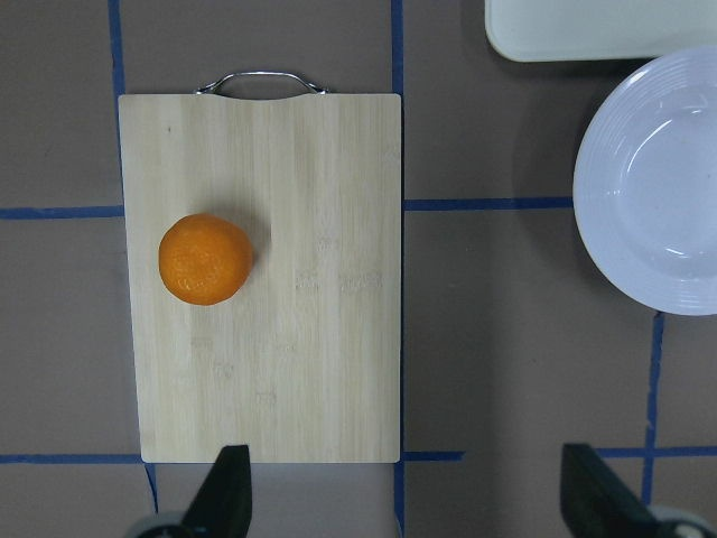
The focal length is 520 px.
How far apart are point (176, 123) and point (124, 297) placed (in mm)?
164

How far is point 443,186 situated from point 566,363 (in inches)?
7.98

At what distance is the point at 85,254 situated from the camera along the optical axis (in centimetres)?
47.0

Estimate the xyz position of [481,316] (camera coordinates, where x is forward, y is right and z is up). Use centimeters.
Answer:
(48.0, 11.0, -4.2)

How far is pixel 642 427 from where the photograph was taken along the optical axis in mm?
496

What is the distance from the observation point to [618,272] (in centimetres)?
44.3

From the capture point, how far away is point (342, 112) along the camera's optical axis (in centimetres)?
44.1

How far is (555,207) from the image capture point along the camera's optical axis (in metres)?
0.47

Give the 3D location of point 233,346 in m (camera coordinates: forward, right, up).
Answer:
(0.470, -0.116, -0.069)

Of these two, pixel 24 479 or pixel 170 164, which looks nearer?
pixel 170 164

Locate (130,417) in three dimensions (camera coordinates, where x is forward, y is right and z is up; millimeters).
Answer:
(493, -219, -139)

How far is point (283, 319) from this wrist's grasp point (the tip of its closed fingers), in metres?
0.32

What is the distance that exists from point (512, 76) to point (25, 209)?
0.45m

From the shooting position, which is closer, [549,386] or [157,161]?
[157,161]

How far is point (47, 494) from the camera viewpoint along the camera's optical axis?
1.658 feet

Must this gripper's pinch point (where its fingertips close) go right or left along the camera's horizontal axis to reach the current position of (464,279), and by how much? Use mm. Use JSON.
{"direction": "right", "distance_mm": 82}

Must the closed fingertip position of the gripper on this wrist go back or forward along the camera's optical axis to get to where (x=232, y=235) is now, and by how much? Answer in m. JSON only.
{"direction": "forward", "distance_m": 0.249}

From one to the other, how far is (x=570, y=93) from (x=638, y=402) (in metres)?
0.29

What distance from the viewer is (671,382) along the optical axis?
0.49m

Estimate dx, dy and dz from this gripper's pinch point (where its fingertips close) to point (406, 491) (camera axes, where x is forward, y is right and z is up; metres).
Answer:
(0.345, 0.031, -0.157)

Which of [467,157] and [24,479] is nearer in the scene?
[467,157]

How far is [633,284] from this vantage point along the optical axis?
44.4 centimetres

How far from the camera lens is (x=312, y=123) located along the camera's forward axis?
443mm

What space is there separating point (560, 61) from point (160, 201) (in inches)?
14.42

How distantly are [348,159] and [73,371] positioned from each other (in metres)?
0.32
